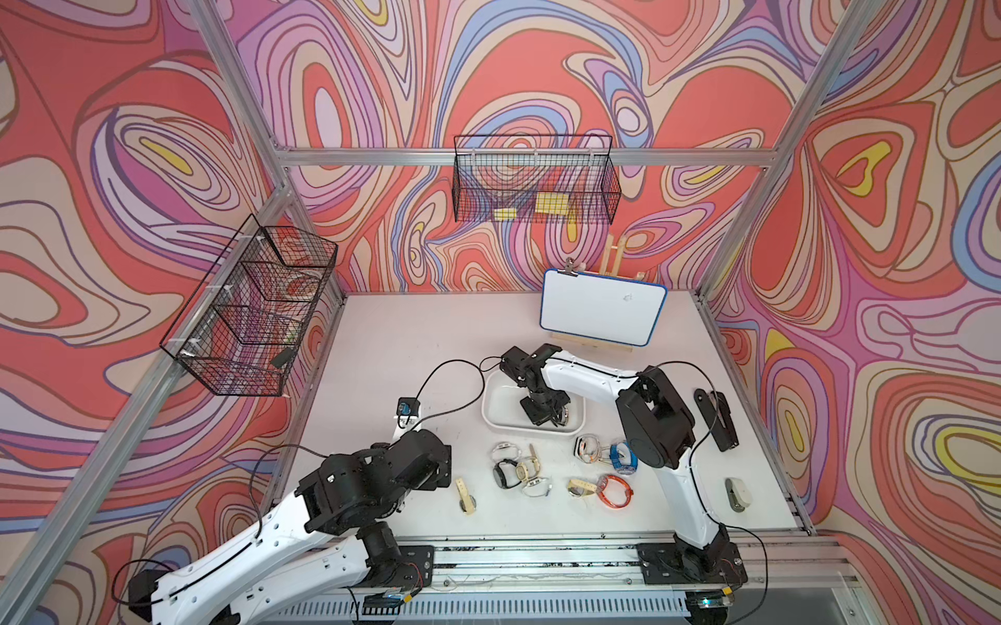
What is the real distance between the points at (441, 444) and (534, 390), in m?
0.254
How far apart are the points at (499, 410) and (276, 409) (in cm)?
53.5
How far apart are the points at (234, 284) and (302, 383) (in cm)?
39.5
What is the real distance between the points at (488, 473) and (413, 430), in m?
0.410
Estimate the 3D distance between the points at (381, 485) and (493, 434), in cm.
45.4
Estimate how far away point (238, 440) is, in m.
0.813
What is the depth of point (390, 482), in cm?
49.5
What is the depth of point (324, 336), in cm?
118.1
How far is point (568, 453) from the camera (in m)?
0.896
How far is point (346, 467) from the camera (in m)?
0.480
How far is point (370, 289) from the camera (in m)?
1.258
